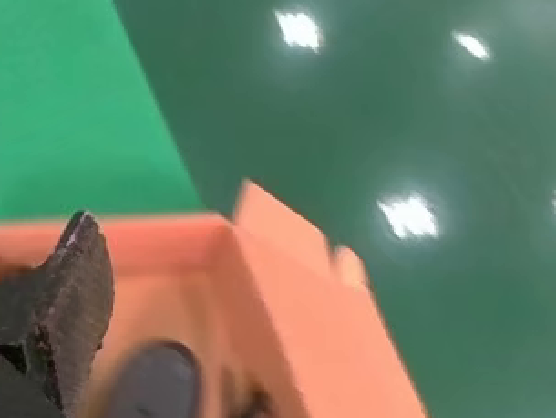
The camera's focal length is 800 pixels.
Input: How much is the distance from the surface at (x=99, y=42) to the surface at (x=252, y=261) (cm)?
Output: Around 30.9 centimetres.
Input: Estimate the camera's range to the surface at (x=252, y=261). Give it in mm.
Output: Around 592 millimetres.
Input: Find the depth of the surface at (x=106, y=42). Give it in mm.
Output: Around 777 millimetres.
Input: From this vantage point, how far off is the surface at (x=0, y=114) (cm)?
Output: Around 65.9 centimetres.
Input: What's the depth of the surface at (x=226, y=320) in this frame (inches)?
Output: Around 23.2 inches.
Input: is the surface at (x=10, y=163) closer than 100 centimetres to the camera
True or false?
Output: True.
